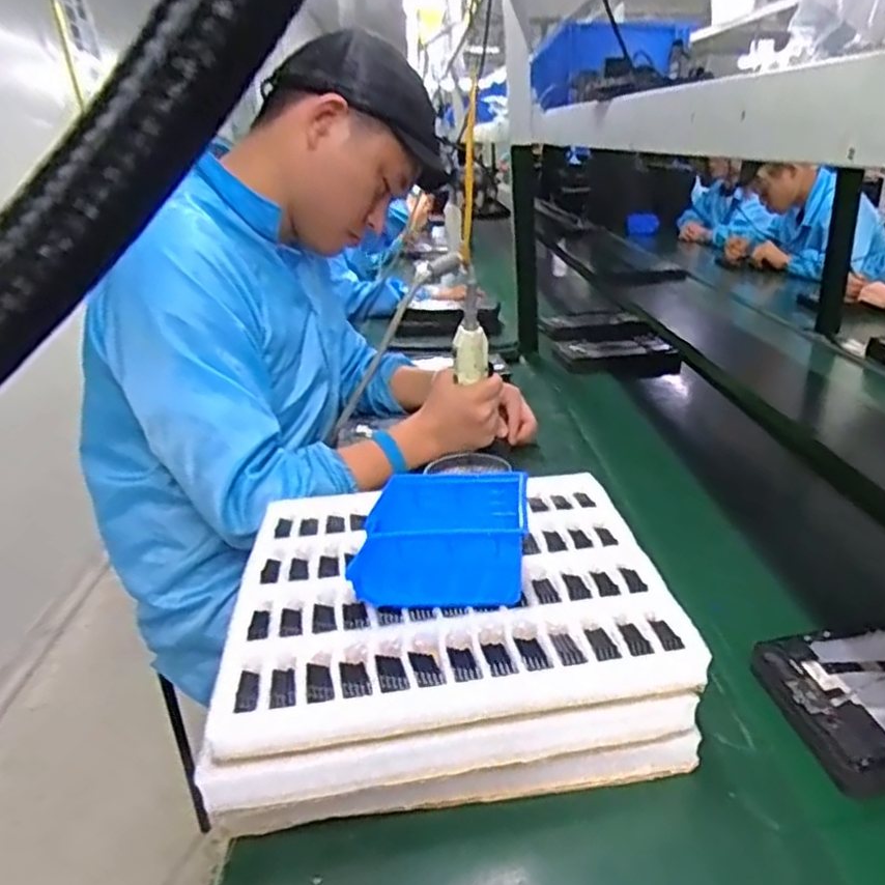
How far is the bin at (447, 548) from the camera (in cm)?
59.1
